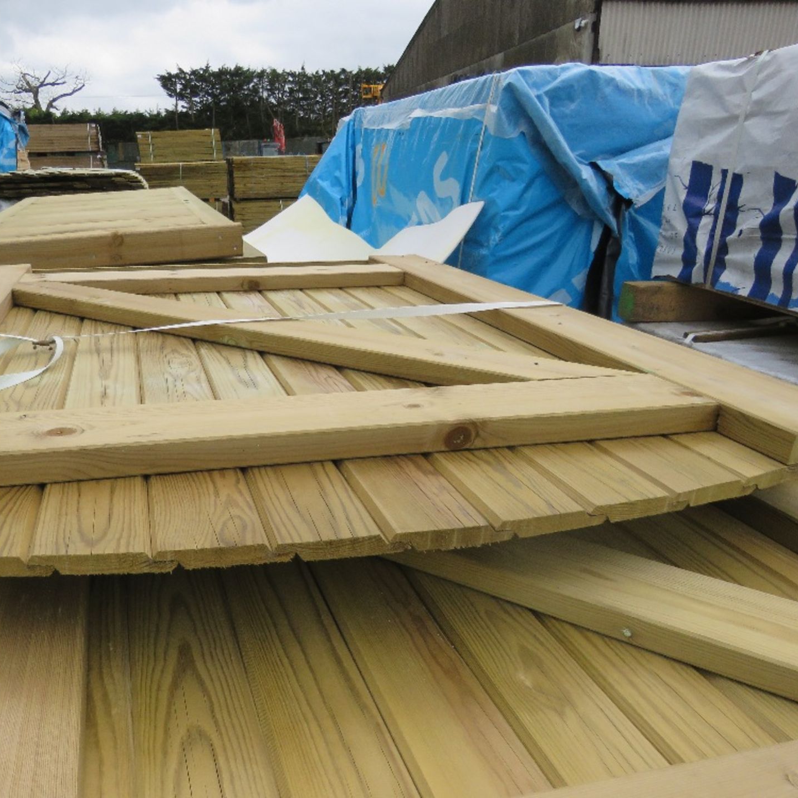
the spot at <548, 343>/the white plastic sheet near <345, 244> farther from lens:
The white plastic sheet near <345, 244>
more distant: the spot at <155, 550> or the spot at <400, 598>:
The spot at <400, 598>
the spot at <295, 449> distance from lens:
1059mm
